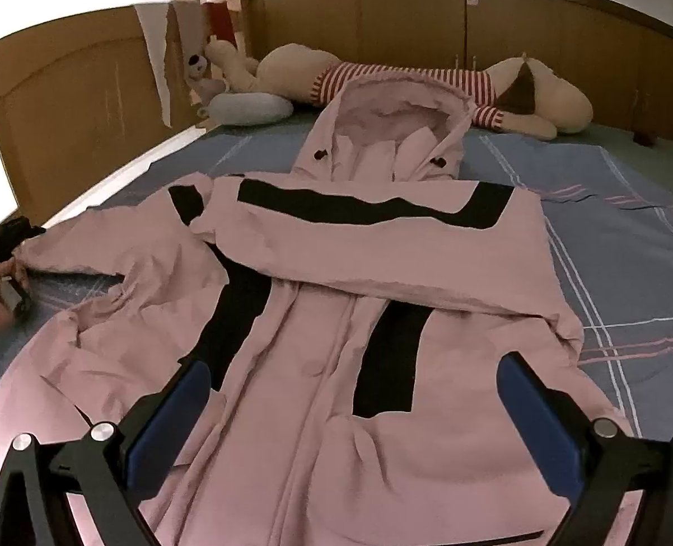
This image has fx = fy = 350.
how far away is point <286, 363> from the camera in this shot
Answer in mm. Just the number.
265
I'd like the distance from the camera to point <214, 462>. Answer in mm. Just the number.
196
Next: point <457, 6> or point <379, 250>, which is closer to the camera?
point <379, 250>
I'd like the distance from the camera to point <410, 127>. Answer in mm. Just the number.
648
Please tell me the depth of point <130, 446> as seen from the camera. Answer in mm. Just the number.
63
